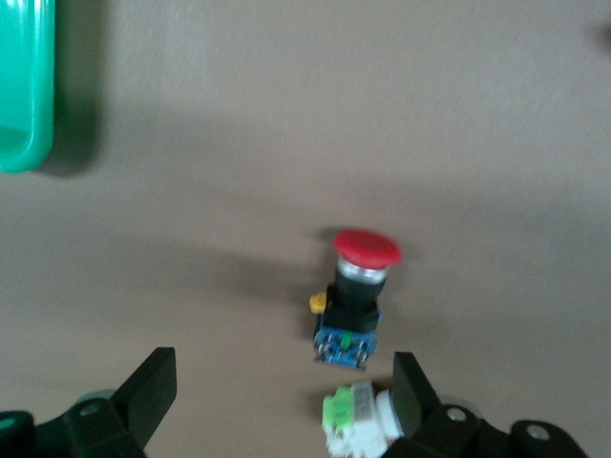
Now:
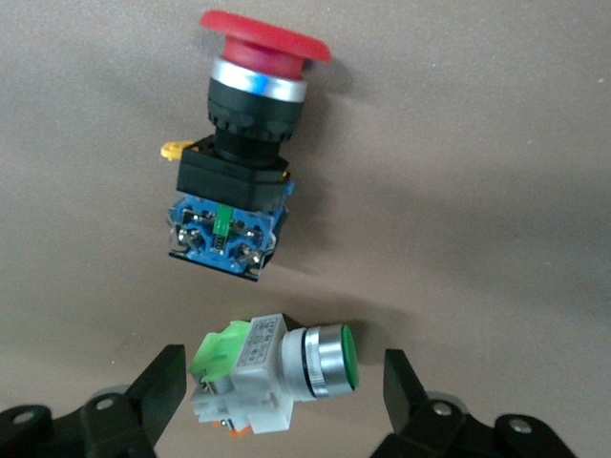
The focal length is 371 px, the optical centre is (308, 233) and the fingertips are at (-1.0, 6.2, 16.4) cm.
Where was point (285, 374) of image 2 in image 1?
[384, 423]
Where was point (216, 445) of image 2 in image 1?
out of view
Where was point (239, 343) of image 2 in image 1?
[349, 402]
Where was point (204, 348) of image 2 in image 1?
[327, 408]
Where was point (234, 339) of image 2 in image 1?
[344, 400]
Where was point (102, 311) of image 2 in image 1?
[252, 388]
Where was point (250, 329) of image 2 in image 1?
[353, 392]
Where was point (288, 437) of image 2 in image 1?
out of view
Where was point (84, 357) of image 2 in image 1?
[236, 418]
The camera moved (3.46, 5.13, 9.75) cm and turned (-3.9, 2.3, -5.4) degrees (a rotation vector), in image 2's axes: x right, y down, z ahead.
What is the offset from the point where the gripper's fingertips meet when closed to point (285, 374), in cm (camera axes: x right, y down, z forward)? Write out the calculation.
Same point in image 1: (384, 423)
Lens distortion: small
With the camera's turn undone = (384, 423) rotated by (3.9, -2.3, 5.4) degrees = (350, 396)
Parallax in x = 350 - 285 = 65 px
Pixels from centre = 350 - 308 = 42 px
Depth = (focal length * move right - pixels from centre * move ahead) / parallax = (371 * 3.46 - 42 * 9.75) / 65 = (1283.66 - 409.5) / 65 = 874.16 / 65 = 13.4 cm
Right of the camera = (x - centre x) * depth / focal length = (285 - 308) * 13.4 / 371 = -0.8 cm
Down from the camera = (y - centre y) * depth / focal length = (374 - 233) * 13.4 / 371 = 5.1 cm
Offset = (right, down, depth) - fingertips = (-0.8, 5.1, 13.4) - (-1.0, 6.2, 16.4) = (0.2, -1.1, -3.0) cm
Would closing now pinch that exact spot? maybe
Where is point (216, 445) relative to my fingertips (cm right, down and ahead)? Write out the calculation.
Same point in image 1: out of view, so can't triangulate
Depth ~ 19.4 cm
Right of the camera = (x - centre x) * depth / focal length = (216 - 308) * 19.4 / 371 = -4.8 cm
Down from the camera = (y - centre y) * depth / focal length = (445 - 233) * 19.4 / 371 = 11.1 cm
Offset = (right, down, depth) - fingertips = (-4.8, 11.1, 19.4) - (-1.0, 6.2, 16.4) = (-3.8, 4.9, 3.0) cm
Would closing now pinch that exact spot? no
